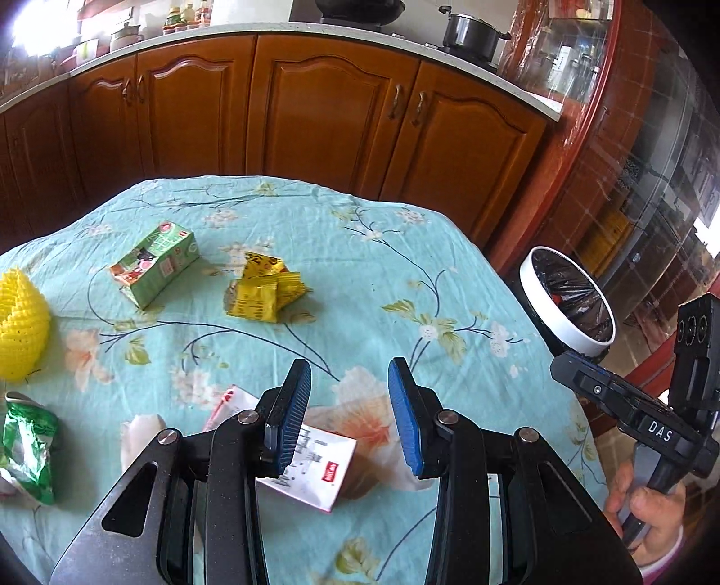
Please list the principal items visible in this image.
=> Carton, wrappers, flat box, yellow foam netting, bin, cabinets, pot, grippers
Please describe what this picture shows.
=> A gripper is positioned over a cloth-covered table scattered with packaging in a kitchen, while a hand holds a second gripper at the right.
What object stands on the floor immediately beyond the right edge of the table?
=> A lined trash bin
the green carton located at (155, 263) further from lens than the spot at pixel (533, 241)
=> No
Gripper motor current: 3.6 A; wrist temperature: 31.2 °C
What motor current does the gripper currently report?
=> The gripper reports a motor current of 3.6 A.
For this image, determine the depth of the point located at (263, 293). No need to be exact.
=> About 20 centimeters
